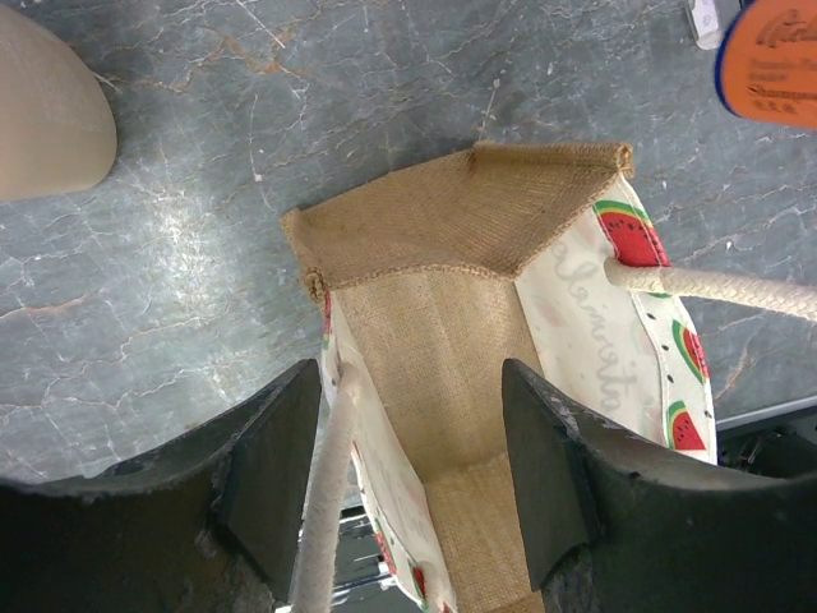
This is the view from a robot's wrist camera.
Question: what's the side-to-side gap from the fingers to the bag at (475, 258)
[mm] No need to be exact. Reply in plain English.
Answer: The side offset from the fingertips to the bag works out to 24 mm to the right.

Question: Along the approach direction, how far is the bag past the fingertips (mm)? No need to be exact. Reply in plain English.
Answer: Counting only the direction the gripper points, the bag is ahead of the jaw tips by 49 mm.

